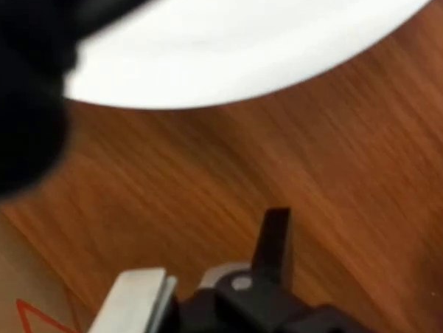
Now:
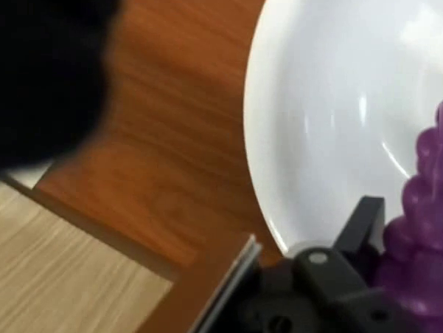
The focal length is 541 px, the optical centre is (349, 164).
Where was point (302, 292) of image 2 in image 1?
on the gripper
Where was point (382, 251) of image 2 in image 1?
on the gripper
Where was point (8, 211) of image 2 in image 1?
out of view
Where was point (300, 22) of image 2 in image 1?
out of view
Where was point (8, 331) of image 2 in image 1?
out of view
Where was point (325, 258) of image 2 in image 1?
on the gripper
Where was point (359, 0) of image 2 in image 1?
out of view
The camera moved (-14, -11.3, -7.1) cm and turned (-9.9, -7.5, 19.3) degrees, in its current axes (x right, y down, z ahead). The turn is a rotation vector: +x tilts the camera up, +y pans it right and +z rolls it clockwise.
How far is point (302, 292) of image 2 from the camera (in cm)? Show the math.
Match in image 1: it moves with the camera, so can't triangulate
Estimated depth: about 11.7 cm
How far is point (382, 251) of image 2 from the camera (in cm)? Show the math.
Match in image 1: it moves with the camera, so can't triangulate
Estimated depth: about 15.2 cm
